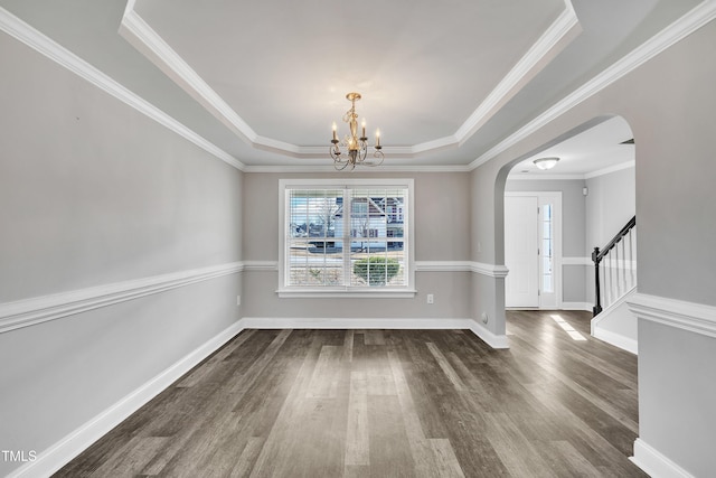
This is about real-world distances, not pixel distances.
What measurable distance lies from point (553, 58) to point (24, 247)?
313 cm

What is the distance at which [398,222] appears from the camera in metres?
4.85

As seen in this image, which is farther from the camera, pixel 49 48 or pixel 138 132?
pixel 138 132

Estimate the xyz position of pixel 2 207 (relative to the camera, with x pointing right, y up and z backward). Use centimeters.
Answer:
(-174, 15, -161)

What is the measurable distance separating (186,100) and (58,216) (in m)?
1.23

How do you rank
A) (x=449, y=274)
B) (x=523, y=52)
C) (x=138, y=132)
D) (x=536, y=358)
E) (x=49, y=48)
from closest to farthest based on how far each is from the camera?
1. (x=49, y=48)
2. (x=523, y=52)
3. (x=138, y=132)
4. (x=536, y=358)
5. (x=449, y=274)

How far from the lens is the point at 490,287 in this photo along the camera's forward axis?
13.4 feet

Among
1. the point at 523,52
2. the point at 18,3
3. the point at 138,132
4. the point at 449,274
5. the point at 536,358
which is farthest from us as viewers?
the point at 449,274

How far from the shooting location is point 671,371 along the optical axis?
5.64 ft

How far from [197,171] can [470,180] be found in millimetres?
3576

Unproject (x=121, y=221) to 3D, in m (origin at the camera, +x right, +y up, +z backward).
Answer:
(-1.71, 0.13, -2.38)

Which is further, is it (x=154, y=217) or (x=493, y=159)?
(x=493, y=159)

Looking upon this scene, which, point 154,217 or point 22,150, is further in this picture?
point 154,217

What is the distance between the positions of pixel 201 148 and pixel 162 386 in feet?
7.80

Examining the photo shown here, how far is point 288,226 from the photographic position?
4.82 meters

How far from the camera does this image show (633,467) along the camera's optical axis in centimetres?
188

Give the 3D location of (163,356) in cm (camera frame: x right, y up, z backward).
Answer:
(-170, -103, -288)

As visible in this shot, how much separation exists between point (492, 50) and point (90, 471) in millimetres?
3498

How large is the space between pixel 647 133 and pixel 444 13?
4.32ft

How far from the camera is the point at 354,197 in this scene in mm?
4840

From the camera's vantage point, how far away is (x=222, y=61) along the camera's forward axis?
228 centimetres

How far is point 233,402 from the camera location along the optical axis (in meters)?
2.62

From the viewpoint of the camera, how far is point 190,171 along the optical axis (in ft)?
11.0
